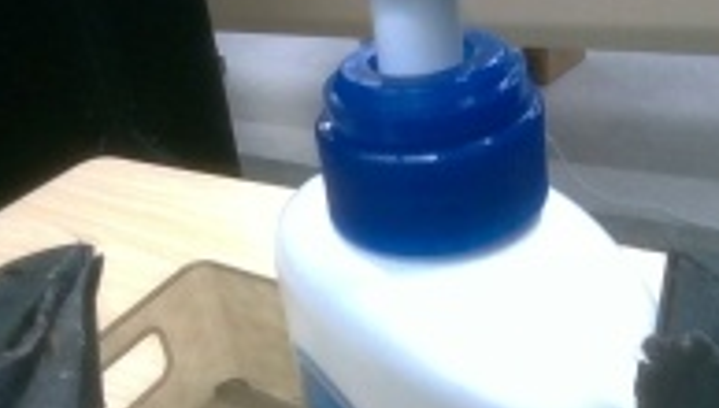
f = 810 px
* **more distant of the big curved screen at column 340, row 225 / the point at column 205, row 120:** Not visible.
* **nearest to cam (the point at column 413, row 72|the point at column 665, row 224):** The point at column 413, row 72.
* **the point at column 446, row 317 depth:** 12.0 cm.
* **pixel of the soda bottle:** Not in the image.
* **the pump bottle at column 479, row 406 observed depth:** 11.5 cm.
